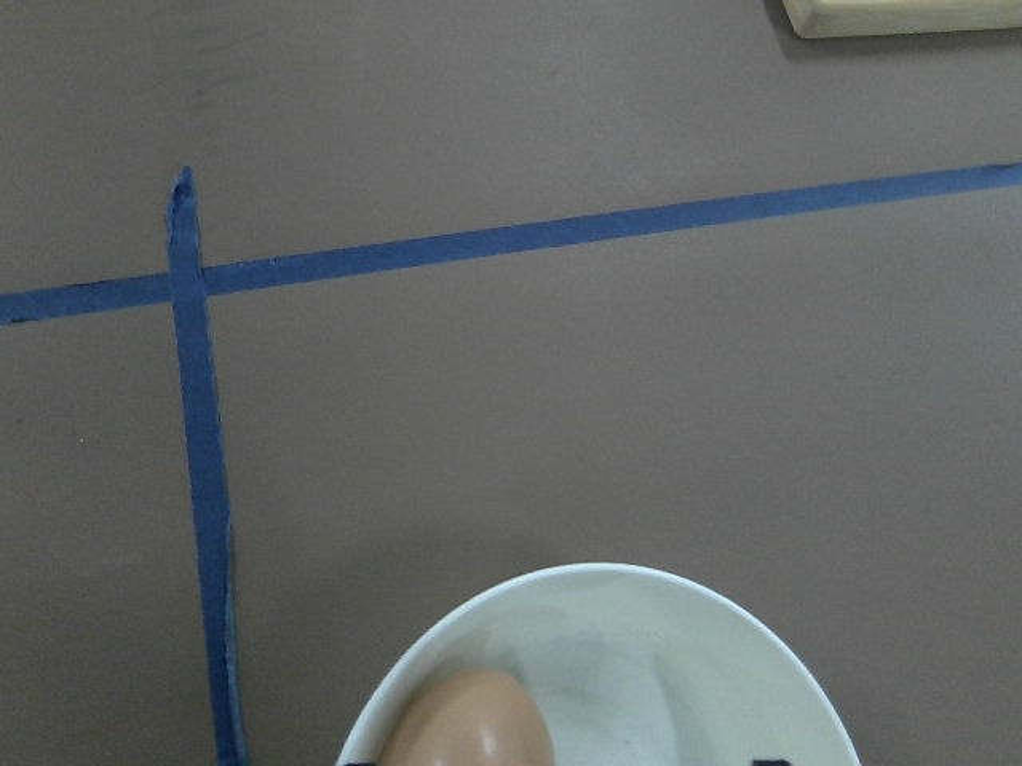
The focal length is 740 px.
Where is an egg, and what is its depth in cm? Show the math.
Pixel: (463, 722)
Endpoints: (401, 718), (542, 718)
Apparent span = 542 - 401 = 141 px
Real span ≈ 3.4 cm
Distance from the camera = focal length · real span / apparent span = 740 · 3.4 / 141 = 17.8 cm
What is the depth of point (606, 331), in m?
0.24
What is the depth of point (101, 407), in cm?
21.5
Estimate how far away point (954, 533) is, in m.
0.24
